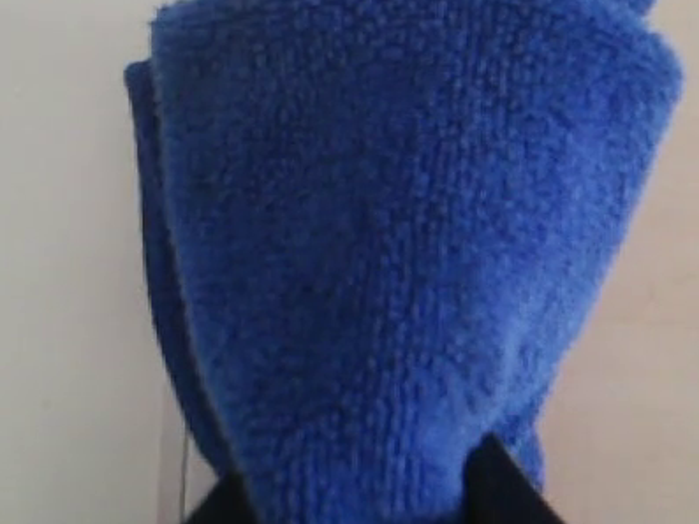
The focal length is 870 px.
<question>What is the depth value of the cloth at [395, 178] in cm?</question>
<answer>9.4</answer>
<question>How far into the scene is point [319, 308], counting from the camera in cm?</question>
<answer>9.3</answer>
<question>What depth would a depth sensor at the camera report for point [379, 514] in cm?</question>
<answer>8.9</answer>
